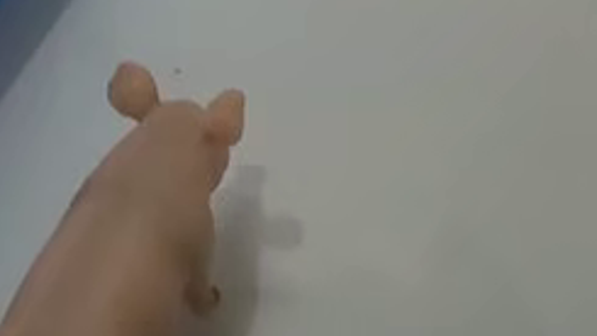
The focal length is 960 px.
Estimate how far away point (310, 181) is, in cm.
23.9
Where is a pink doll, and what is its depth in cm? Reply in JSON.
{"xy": [108, 290], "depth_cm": 16.6}
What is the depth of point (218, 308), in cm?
21.8
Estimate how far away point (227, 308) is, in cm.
21.8
